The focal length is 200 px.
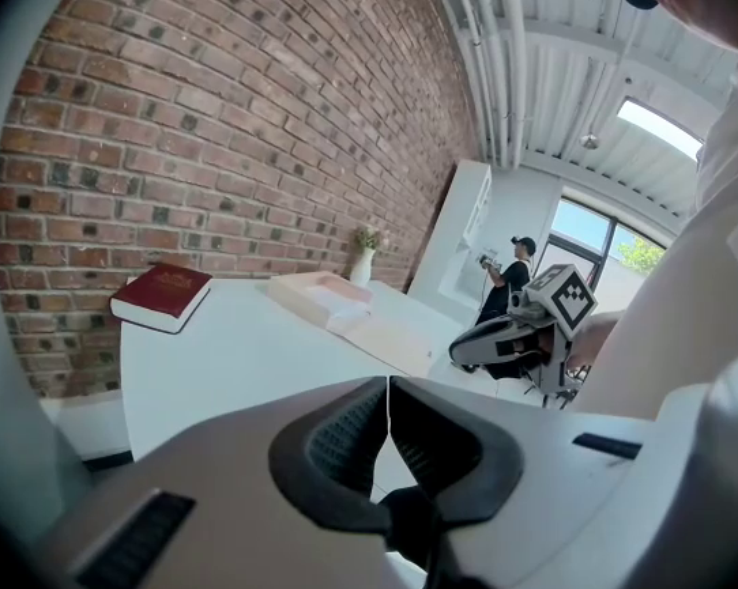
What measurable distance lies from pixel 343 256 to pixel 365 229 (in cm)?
18.2

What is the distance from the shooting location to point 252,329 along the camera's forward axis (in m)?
0.46

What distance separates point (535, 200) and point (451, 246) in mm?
2041

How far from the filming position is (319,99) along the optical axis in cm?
53.9

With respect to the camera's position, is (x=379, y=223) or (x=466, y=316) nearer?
(x=379, y=223)

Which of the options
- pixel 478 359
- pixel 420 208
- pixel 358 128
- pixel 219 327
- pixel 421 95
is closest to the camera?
pixel 478 359

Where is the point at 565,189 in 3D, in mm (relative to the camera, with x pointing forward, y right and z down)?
(2049, 2909, -1535)

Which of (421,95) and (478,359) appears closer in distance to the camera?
(478,359)

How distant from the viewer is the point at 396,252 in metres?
1.51

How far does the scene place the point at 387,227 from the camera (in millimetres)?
1259

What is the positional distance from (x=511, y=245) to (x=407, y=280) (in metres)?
1.84

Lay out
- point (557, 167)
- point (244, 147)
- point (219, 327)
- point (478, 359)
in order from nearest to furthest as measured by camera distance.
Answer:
point (478, 359) < point (219, 327) < point (244, 147) < point (557, 167)

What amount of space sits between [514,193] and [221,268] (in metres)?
3.48

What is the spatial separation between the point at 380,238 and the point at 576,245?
3.25 m

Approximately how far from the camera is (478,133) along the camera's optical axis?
1.79m

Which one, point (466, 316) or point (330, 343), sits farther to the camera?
point (466, 316)

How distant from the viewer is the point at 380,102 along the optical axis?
2.354ft

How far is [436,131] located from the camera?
115.6 cm

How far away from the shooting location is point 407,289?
2049mm

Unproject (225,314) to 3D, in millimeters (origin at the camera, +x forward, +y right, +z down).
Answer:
(467, -356, 55)

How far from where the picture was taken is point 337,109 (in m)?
0.61

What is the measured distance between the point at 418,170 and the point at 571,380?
4.616ft

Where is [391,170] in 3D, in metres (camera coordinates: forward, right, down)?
(1.021, 0.114, -0.687)
